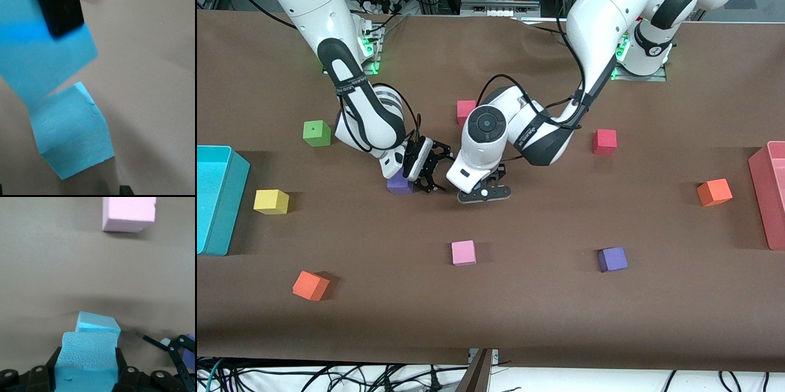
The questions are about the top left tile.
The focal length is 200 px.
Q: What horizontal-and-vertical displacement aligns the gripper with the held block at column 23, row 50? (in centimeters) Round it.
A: left: 3 centimeters; up: 11 centimeters
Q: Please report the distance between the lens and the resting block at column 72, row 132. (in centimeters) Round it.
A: 16 centimeters
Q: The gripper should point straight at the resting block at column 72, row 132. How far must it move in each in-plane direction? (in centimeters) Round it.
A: right: 1 centimeter; up: 5 centimeters
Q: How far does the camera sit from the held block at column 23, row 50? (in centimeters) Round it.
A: 14 centimeters
